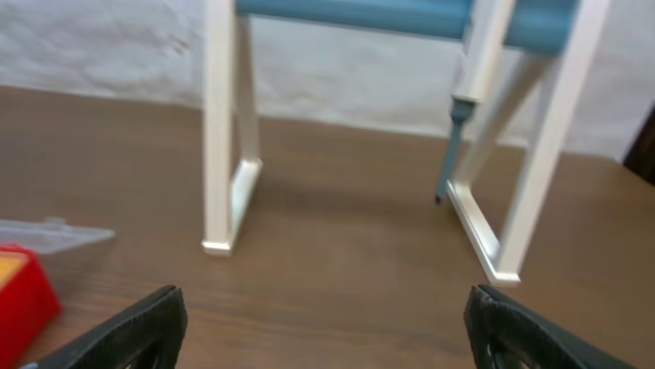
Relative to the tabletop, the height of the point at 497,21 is 0.222 m.
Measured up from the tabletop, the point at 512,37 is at 0.211 m.
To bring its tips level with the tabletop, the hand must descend 0.166 m.
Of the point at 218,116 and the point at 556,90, the point at 218,116 is lower.
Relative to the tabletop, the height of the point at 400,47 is 0.138 m.
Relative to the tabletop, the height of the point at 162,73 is 0.053 m.
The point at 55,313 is 0.000 m above the tabletop.
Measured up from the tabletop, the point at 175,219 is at 0.000 m.
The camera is 0.248 m above the tabletop.
